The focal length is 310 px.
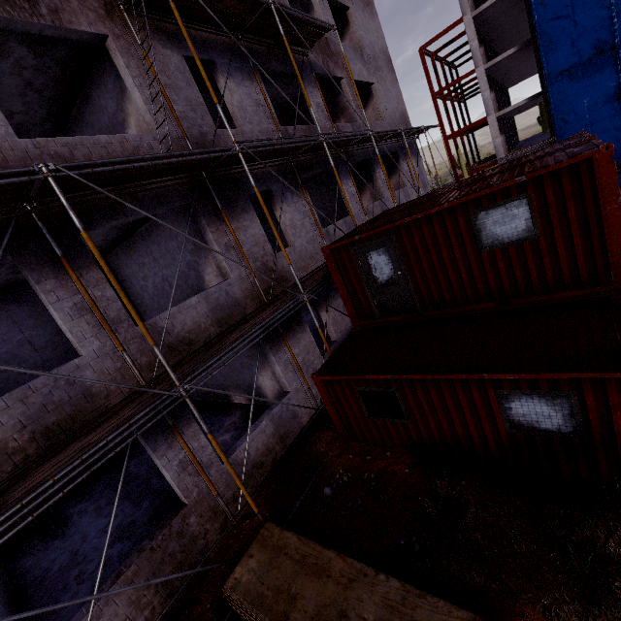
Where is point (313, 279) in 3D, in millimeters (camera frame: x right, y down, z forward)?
(107, -962, 9773)

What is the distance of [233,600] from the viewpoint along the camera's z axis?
5.06 metres

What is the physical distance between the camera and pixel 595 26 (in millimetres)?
21375

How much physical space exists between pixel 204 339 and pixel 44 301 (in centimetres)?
323

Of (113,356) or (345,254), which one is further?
(345,254)

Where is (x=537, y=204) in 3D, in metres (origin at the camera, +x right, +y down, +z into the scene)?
(4.27, -2.00, 5.85)

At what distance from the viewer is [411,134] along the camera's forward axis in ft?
66.4

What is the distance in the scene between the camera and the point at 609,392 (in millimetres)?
4359

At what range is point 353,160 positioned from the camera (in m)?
15.2

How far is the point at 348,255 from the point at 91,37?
7.83 metres

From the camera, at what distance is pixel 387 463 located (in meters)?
7.08

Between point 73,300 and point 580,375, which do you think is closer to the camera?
point 580,375

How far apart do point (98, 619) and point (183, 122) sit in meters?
11.0

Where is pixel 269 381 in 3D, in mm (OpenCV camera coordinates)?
(-1465, 2534, 11031)

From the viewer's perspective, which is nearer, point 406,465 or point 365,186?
point 406,465

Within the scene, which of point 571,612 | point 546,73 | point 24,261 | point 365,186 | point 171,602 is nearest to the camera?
point 571,612

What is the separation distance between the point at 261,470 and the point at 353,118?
17.0 m

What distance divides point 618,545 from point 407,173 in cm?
2029

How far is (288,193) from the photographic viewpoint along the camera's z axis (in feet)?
36.8

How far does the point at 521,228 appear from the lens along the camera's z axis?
6.15 m

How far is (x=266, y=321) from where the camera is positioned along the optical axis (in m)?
7.24

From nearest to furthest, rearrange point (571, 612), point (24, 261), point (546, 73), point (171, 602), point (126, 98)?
point (571, 612)
point (24, 261)
point (171, 602)
point (126, 98)
point (546, 73)

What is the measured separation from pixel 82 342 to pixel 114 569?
5906 mm
